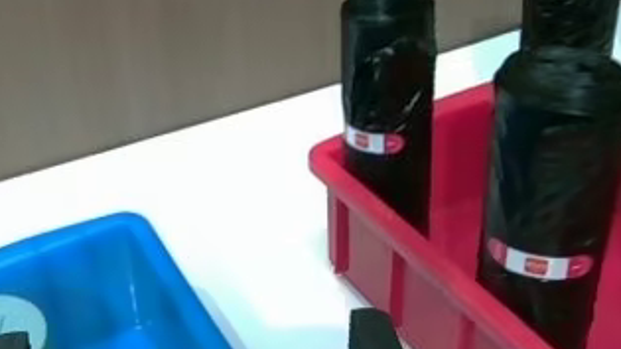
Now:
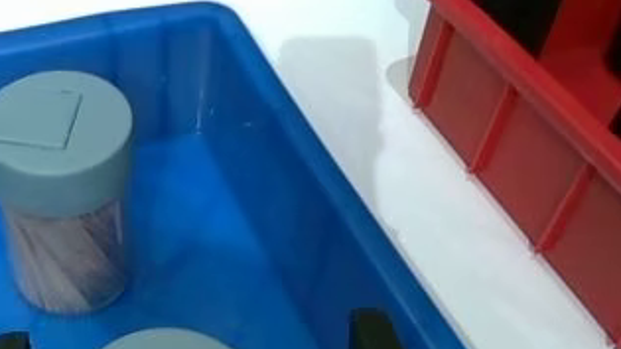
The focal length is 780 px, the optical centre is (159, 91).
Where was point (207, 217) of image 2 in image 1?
out of view
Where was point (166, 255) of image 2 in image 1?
out of view
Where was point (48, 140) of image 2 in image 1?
out of view
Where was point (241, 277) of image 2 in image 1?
out of view
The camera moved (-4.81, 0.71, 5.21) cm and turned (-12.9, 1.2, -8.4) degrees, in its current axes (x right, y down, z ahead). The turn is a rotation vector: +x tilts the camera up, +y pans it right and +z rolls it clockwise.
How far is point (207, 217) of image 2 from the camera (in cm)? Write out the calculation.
Same point in image 1: out of view, so can't triangulate
Depth by eye ≈ 32.5 cm
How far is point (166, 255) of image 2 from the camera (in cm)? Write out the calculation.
Same point in image 1: out of view, so can't triangulate
Depth by eye ≈ 31.1 cm
